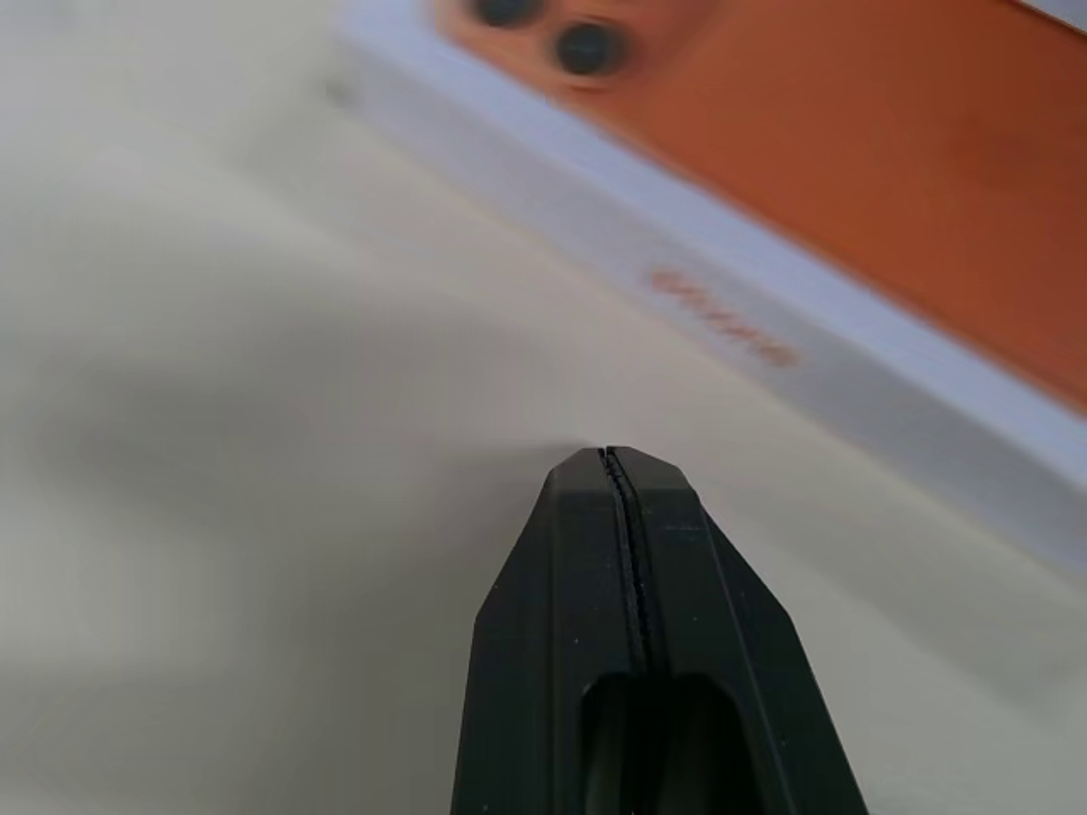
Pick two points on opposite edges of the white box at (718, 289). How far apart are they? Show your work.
Real span ~ 2.1 cm
Opposite edges: (689, 335), (760, 225)
Span in the image = sqrt((760 - 689)**2 + (335 - 225)**2) = 131 px
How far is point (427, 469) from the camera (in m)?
0.101
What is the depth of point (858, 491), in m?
0.105
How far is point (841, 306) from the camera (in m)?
0.093
